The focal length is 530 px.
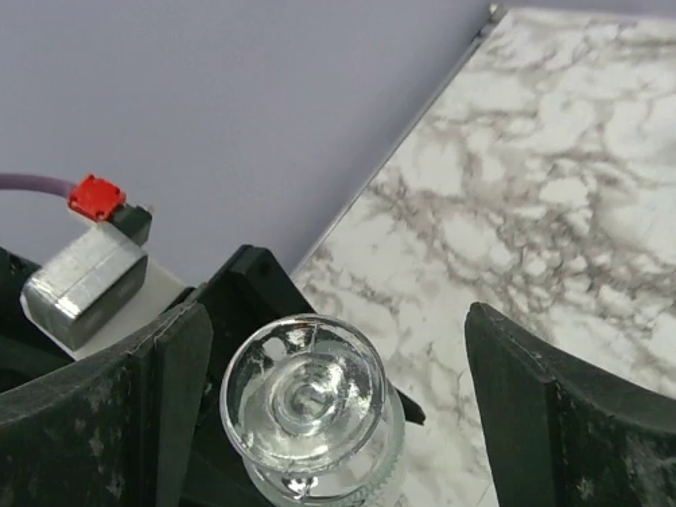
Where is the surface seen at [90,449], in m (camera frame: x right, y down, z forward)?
(-0.040, 0.032, 0.086)

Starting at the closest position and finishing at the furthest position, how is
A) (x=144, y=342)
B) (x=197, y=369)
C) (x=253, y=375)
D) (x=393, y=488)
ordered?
1. (x=144, y=342)
2. (x=197, y=369)
3. (x=253, y=375)
4. (x=393, y=488)

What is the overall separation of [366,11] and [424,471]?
58.9cm

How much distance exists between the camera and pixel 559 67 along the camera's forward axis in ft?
2.262

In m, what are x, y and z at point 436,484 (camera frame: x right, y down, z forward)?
(0.099, 0.232, 0.526)

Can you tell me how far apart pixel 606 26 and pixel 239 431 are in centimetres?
73.4

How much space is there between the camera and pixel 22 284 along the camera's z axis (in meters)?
0.260

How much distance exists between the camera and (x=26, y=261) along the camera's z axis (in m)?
0.270

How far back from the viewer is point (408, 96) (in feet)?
2.709

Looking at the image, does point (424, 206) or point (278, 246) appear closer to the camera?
point (424, 206)

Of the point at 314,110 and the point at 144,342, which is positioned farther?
the point at 314,110

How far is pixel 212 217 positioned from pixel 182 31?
0.766 ft

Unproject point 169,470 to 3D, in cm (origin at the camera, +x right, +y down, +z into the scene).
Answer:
(-3.8, 4.8, 11.9)

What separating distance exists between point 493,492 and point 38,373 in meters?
0.411

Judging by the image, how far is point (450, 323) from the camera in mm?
602

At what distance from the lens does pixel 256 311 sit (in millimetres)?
274

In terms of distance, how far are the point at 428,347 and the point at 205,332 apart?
485 mm

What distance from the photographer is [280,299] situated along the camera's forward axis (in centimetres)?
27.0

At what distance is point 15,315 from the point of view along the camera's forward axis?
25.6 cm

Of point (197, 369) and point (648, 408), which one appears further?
point (197, 369)

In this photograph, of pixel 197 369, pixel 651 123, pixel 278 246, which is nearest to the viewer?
pixel 197 369

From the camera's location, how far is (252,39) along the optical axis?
643mm
